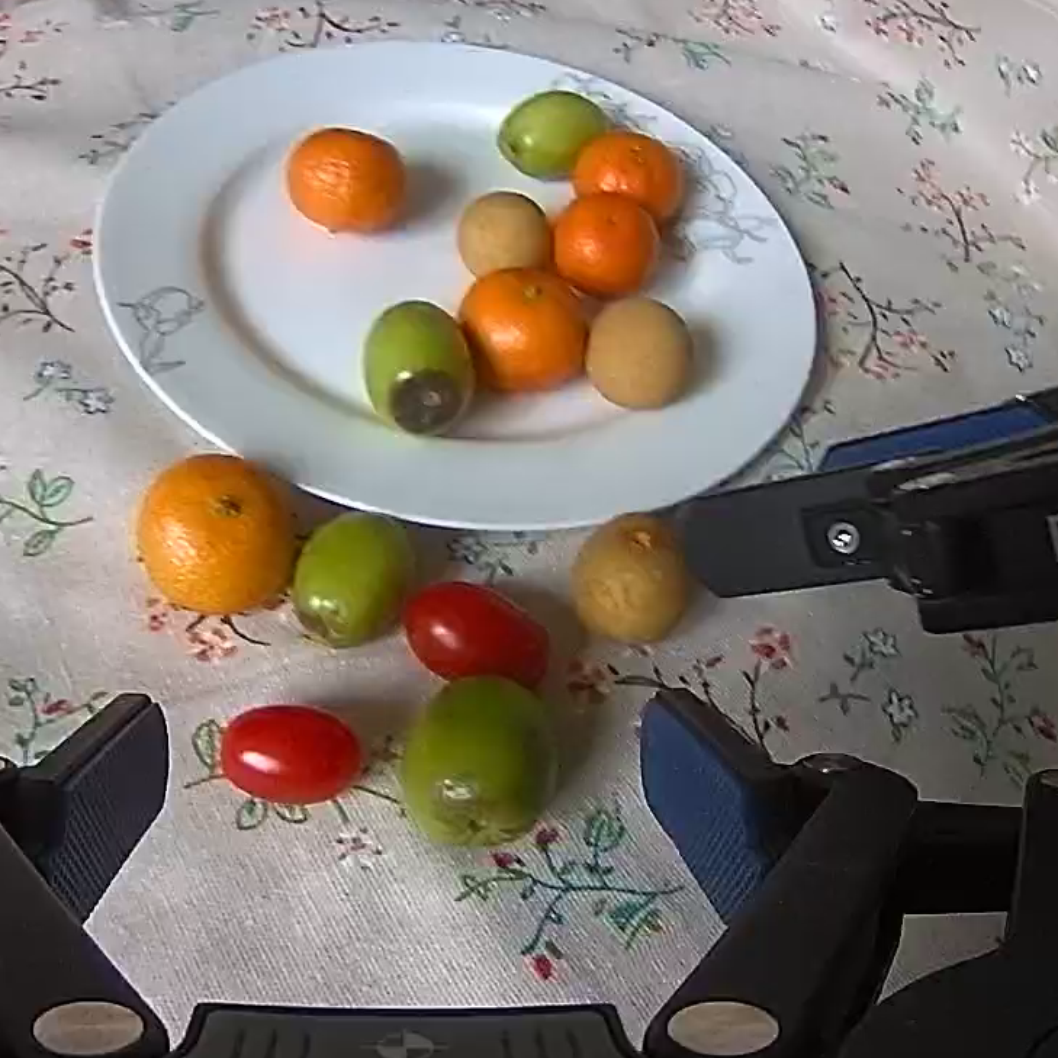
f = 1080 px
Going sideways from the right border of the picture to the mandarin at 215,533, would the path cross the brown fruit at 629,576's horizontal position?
Yes.

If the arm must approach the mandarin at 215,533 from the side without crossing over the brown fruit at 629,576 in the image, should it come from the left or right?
Left.

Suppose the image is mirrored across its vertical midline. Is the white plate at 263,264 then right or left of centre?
Right.

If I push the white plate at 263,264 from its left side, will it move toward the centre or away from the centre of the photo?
Toward the centre.

